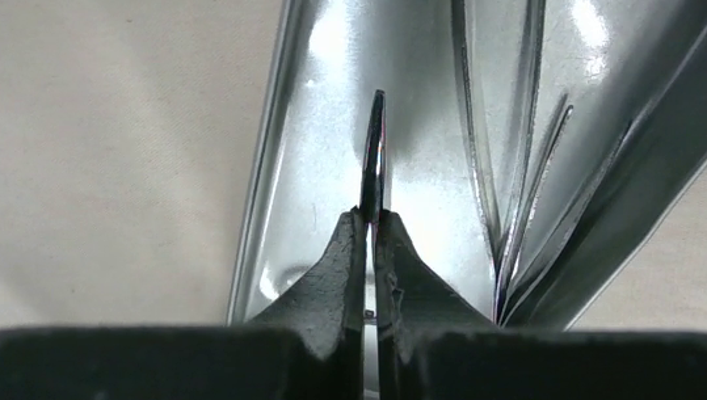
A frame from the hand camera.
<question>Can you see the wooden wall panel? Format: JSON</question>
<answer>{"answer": false}</answer>
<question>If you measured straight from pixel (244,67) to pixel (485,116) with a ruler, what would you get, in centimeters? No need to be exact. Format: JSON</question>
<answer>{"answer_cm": 6}</answer>
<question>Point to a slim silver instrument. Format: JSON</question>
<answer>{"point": [378, 139]}</answer>
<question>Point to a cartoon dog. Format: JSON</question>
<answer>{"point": null}</answer>
